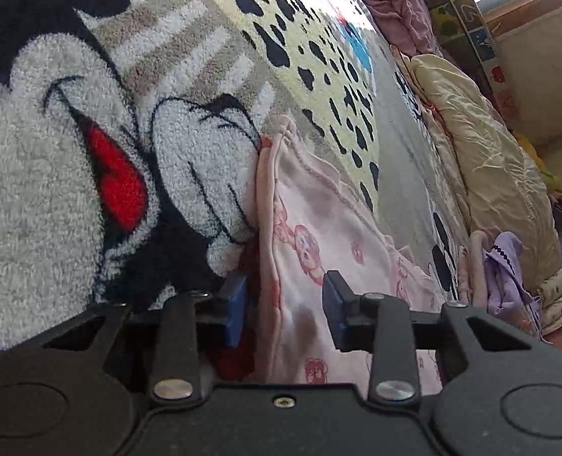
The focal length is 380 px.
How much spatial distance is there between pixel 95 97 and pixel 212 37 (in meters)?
0.107

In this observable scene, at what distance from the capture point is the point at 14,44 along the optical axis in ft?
0.296

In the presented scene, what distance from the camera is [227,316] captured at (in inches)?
3.93

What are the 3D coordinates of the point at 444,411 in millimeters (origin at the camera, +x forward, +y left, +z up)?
(55, -28, -33)

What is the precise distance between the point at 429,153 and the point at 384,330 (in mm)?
790

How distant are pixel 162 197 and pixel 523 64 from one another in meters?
1.923

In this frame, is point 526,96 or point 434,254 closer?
point 434,254

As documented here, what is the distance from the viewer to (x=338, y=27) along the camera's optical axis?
0.495 metres

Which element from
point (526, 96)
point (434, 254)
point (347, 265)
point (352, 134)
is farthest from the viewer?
point (526, 96)

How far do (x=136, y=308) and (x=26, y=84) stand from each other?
0.080 m

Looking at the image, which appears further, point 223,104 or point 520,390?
point 223,104

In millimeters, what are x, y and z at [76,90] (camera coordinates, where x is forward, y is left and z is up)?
(110, 72, 46)

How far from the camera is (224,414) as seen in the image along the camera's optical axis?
0.057 m

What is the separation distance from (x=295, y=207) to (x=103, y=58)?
0.378ft

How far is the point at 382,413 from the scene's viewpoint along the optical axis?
0.057 metres

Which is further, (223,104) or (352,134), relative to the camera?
(352,134)

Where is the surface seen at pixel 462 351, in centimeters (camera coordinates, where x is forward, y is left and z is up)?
(7.2, -3.9, -2.8)

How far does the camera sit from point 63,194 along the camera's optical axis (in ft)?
0.320

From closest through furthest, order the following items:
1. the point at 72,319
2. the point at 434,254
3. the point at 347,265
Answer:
the point at 72,319 → the point at 347,265 → the point at 434,254

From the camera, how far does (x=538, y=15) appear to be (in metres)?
1.217

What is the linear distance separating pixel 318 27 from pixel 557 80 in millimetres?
1765

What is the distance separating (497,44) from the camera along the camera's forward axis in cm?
138.3

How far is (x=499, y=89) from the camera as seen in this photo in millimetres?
1503
